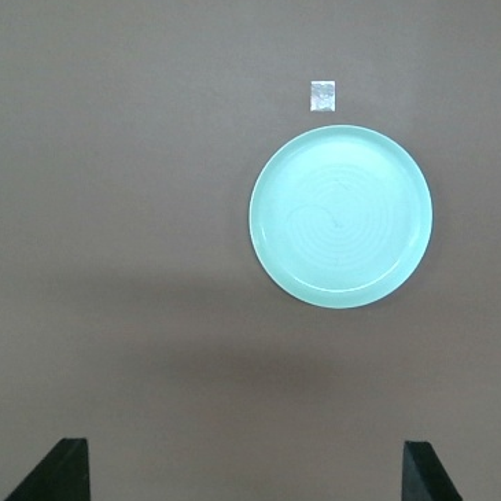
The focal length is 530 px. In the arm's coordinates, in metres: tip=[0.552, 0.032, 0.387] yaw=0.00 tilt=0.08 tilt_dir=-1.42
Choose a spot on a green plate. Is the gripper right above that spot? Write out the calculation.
Green plate: at (341, 217)
Going straight down, the gripper lands at: (267, 250)
Error right in the image ≈ 0.076 m
Error up in the image ≈ 0.032 m
Image right, in the arm's axes = (cos(yaw), sin(yaw)) = (cos(0.00), sin(0.00)) = (1.000, 0.000)
Image up, in the arm's axes = (-sin(yaw), cos(yaw)) = (0.000, 1.000)
Move = error right × image right + error up × image up = 0.076 × (1.000, 0.000) + 0.032 × (0.000, 1.000) = (0.076, 0.032) m
Goal = tip + move = (0.552, 0.032) + (0.076, 0.032) = (0.628, 0.064) m
Length of the move = √(0.076² + 0.032²) = 0.082 m
Lined up (within 0.02 m)? 0.082 ≥ 0.02, so no
